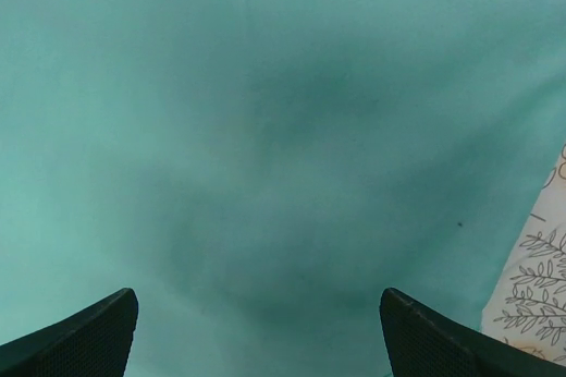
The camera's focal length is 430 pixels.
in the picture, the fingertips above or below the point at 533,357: above
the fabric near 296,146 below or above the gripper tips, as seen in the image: above
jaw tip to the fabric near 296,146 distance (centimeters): 5.8
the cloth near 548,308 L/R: right
